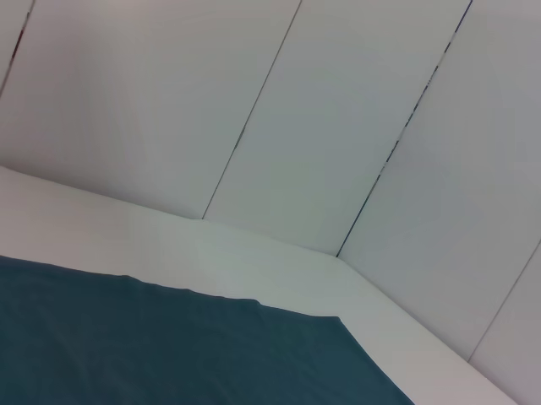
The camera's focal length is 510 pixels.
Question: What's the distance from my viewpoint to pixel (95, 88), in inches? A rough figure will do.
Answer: Estimated at 32 inches.

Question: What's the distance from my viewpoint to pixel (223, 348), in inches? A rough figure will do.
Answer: Estimated at 22 inches.

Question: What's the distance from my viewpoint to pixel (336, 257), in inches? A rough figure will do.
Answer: Estimated at 48 inches.

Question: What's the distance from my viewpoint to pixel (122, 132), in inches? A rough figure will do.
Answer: Estimated at 34 inches.

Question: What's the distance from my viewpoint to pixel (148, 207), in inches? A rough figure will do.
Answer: Estimated at 37 inches.

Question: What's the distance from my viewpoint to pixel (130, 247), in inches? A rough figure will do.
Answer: Estimated at 28 inches.

